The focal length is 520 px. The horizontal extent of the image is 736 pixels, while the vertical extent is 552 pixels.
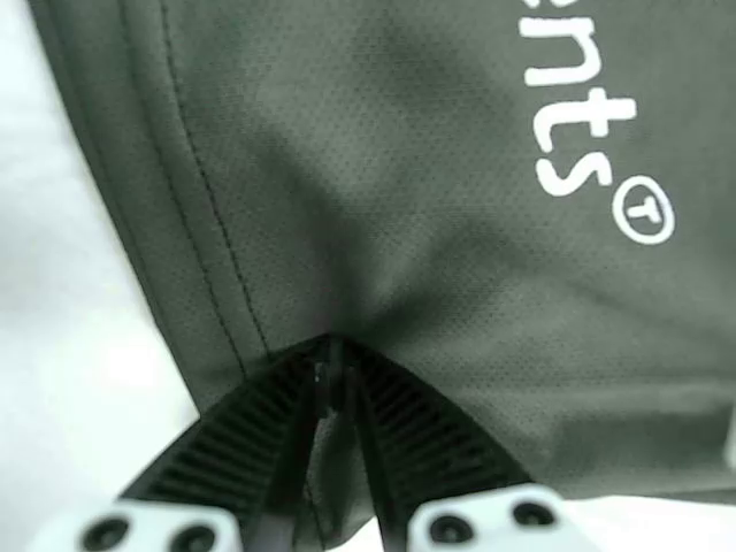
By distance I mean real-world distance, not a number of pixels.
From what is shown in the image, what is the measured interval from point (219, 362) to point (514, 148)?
3.08 inches

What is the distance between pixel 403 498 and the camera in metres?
0.08

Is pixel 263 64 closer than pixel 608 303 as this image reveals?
Yes

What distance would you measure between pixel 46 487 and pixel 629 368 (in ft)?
0.50

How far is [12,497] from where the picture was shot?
5.48 inches

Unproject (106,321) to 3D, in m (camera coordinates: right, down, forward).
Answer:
(-0.058, 0.010, 0.116)

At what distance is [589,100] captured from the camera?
3.99 inches

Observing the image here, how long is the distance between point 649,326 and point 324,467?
0.277 ft

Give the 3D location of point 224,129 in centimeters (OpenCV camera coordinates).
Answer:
(-2.6, -2.7, 9.7)

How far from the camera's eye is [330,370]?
0.11 m

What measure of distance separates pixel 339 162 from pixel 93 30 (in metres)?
0.05

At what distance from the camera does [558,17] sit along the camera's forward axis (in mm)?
96

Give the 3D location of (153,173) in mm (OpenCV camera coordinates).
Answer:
(-41, -20, 99)

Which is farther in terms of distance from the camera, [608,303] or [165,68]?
[608,303]

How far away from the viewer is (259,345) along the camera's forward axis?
0.12 metres

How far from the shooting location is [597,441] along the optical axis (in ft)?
0.44

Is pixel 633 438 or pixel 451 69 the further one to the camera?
pixel 633 438

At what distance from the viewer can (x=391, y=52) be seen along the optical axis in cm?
9.5

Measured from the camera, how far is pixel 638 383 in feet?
0.42

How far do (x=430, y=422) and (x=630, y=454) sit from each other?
7.5 centimetres
